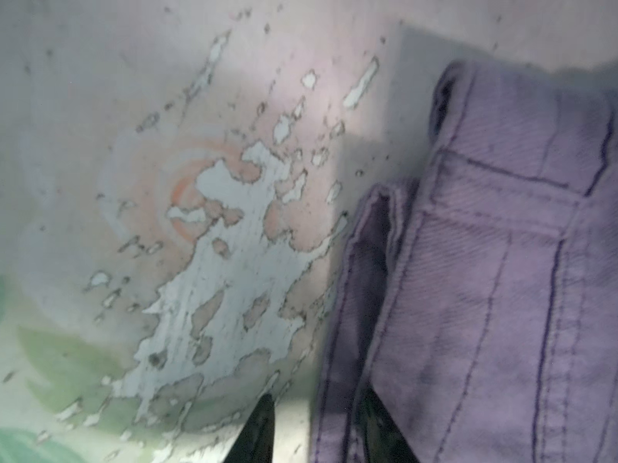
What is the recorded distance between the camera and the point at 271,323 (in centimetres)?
8.9

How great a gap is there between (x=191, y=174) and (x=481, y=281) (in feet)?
0.30

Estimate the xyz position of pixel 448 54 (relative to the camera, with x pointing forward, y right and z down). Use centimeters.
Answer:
(8.5, 4.5, -5.3)

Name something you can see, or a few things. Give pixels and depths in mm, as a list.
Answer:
- trousers (518,280): 76 mm

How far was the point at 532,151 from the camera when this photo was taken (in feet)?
0.23

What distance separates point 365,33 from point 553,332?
0.11 m

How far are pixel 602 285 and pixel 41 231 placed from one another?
17.2 cm

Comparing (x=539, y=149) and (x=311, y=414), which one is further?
(x=311, y=414)

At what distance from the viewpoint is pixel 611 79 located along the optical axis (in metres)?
0.09

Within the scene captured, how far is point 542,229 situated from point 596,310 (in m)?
0.04

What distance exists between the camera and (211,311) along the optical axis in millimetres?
86

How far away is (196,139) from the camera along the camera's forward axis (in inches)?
3.11

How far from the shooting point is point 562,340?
81 millimetres

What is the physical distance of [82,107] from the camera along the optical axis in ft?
0.24

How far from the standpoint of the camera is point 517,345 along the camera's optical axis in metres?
0.08

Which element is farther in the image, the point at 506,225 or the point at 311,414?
the point at 311,414

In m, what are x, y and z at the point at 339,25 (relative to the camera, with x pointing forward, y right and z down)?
(0.079, 0.009, -0.056)
